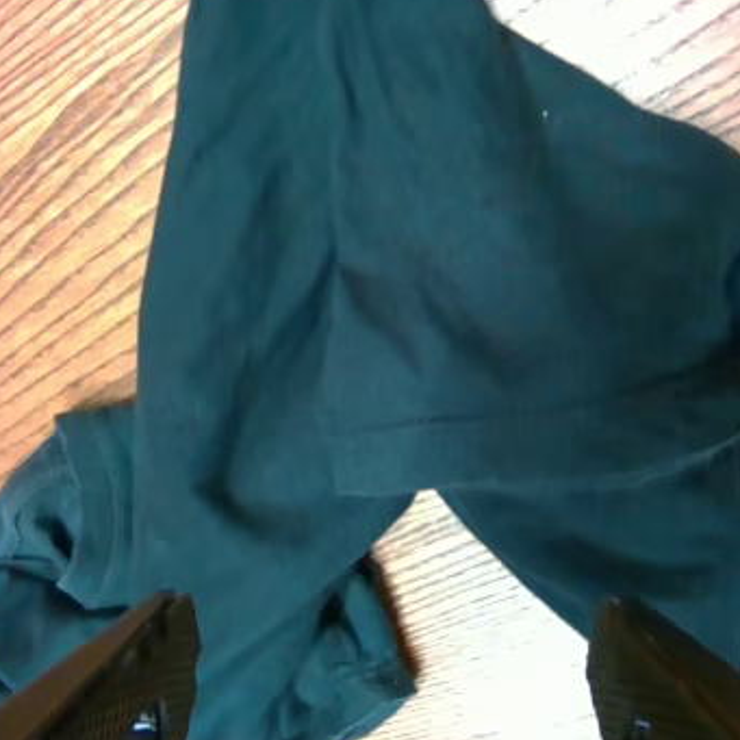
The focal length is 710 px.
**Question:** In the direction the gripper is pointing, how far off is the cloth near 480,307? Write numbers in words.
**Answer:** one hundred thirty-seven millimetres

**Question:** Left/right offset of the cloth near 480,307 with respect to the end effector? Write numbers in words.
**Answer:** right: twenty-seven millimetres

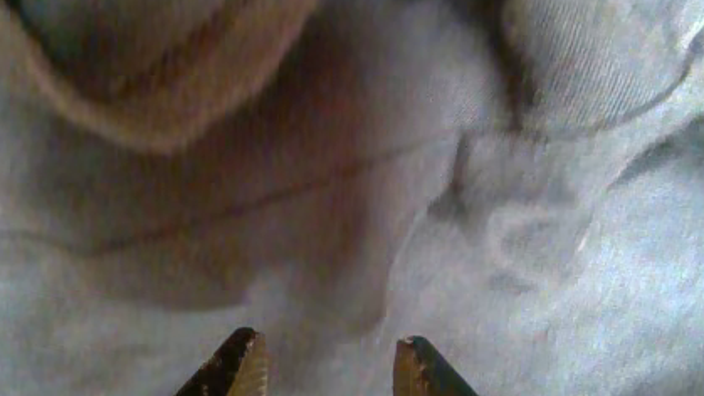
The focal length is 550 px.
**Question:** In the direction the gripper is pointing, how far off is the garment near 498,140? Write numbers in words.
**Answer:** forty-three millimetres

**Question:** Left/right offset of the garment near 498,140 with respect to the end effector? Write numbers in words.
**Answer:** right: thirty-eight millimetres

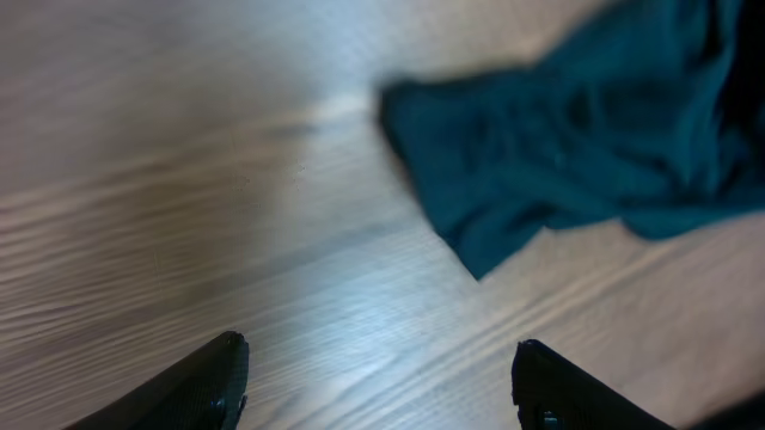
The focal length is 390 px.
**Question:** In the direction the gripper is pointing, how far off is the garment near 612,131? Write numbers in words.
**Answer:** one hundred sixty-six millimetres

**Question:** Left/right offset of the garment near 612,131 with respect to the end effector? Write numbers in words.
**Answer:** right: one hundred forty-two millimetres

